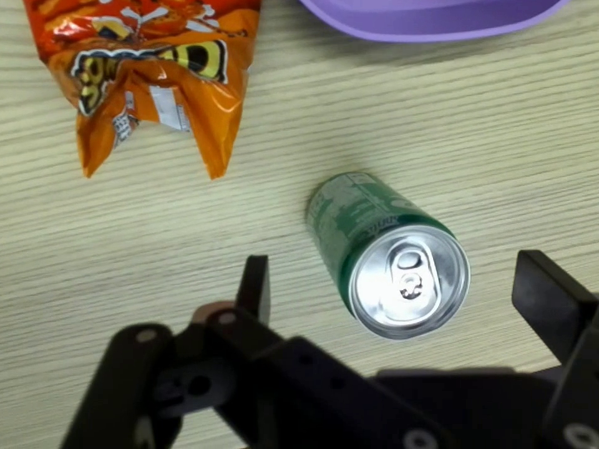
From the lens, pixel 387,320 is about 20cm away.
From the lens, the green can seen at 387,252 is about 19cm away.
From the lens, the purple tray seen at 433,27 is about 24cm away.
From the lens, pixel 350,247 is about 19cm away.
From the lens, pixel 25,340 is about 28cm away.
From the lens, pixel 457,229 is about 31cm away.
